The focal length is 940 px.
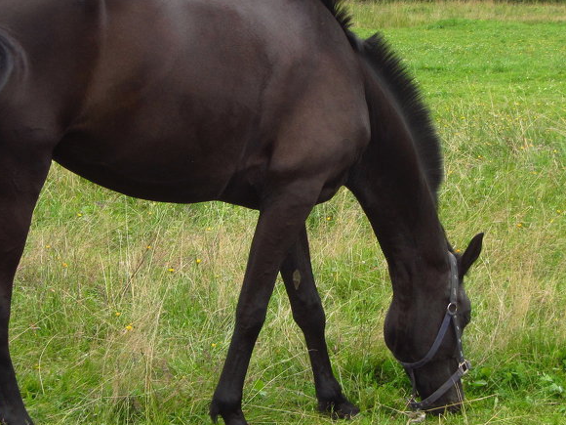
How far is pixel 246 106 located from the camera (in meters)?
4.30

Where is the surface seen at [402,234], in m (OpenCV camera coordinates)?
(0.62, 0.12, 4.90)

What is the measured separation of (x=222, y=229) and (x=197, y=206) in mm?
1050

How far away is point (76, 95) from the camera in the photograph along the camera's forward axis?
387cm

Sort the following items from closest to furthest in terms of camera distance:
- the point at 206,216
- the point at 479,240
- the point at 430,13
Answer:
the point at 479,240
the point at 206,216
the point at 430,13

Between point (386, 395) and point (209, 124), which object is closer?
point (209, 124)

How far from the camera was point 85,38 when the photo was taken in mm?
3872

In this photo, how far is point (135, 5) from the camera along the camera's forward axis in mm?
4040

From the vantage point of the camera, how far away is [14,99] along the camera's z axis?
3681 millimetres

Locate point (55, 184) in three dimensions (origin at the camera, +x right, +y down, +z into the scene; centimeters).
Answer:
(-202, -25, 833)

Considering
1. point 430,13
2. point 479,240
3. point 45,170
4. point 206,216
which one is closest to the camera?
point 45,170

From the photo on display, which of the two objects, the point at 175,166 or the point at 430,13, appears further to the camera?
the point at 430,13

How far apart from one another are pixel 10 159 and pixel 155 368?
160 cm

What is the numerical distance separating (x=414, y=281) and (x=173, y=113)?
5.33 ft

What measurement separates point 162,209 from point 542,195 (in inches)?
129

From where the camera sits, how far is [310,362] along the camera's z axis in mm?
5080

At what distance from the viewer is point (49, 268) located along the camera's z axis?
614cm

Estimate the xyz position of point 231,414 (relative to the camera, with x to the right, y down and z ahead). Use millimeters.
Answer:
(-241, 947, 4445)

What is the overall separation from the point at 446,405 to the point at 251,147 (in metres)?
1.68

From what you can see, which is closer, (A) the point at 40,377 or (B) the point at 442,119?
(A) the point at 40,377

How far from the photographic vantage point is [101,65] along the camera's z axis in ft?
12.9

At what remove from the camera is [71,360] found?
528 cm

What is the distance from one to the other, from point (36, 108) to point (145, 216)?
3974mm
